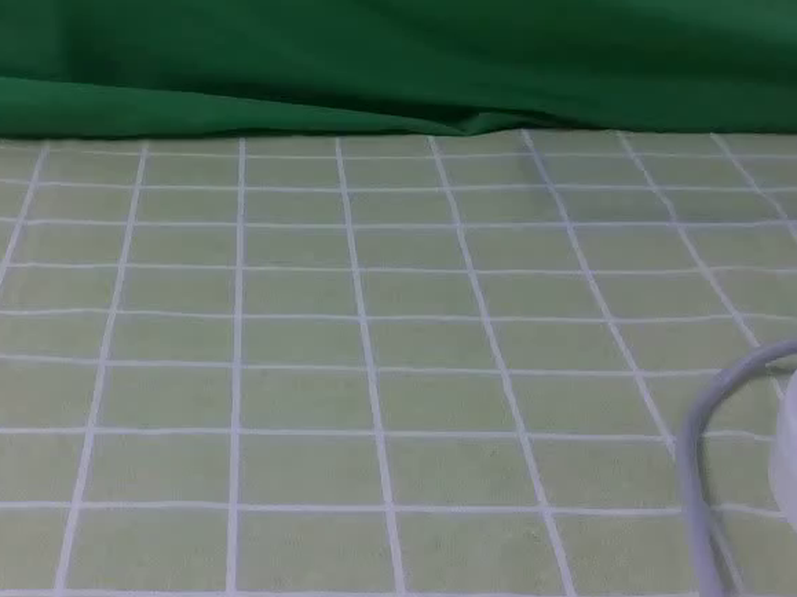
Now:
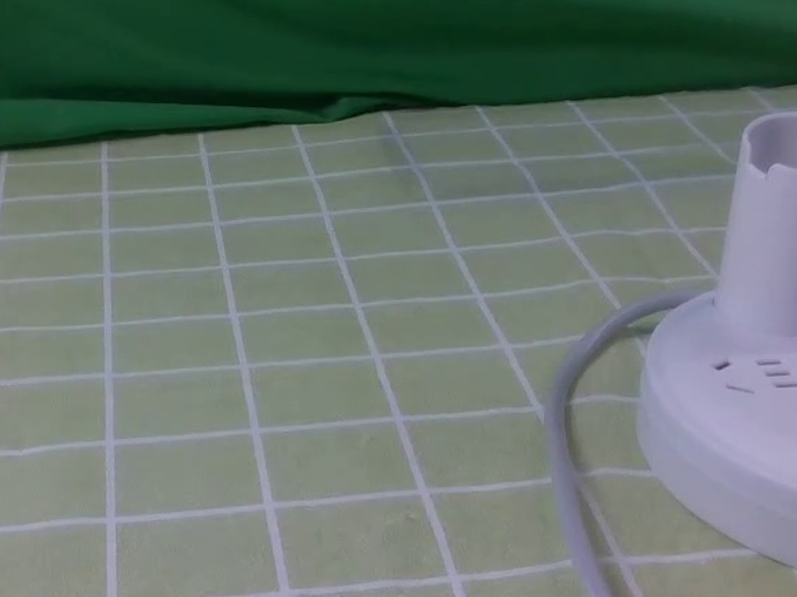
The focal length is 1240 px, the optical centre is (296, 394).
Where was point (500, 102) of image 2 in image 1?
[641, 129]
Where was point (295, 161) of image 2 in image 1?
[430, 171]
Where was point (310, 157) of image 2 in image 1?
[445, 168]
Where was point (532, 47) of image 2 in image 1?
[679, 77]
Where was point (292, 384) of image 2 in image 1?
[418, 391]
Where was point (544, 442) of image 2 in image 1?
[671, 472]
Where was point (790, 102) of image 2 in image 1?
out of view
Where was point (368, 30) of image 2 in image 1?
[515, 48]
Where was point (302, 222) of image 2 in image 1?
[435, 232]
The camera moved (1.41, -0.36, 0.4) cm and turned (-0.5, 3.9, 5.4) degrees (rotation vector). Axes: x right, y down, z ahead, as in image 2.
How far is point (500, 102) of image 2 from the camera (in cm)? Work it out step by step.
Match in image 1: (641, 129)
Lens distortion: small
Corrected for the turn = (641, 129) rotated by (0.5, -3.9, -5.4) degrees = (526, 95)
Shift in x = 526 - 500 = 26 px
Pixels from centre = 526 - 296 = 230 px
Depth = (focal length × move right - pixels from centre × move ahead) / shift = (1240 × 1.41 - 230 × 0.4) / 26 = (1748.4 - 92) / 26 = 1656.4 / 26 = 63.7 cm
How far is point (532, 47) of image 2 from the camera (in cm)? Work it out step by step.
Match in image 1: (679, 77)
Lens distortion: small
Corrected for the turn = (679, 77) rotated by (0.5, -3.9, -5.4) degrees = (558, 41)
Shift in x = 558 - 532 = 26 px
Pixels from centre = 558 - 296 = 262 px
Depth = (focal length × move right - pixels from centre × move ahead) / shift = (1240 × 1.41 - 262 × 0.4) / 26 = (1748.4 - 104.8) / 26 = 1643.6 / 26 = 63.2 cm
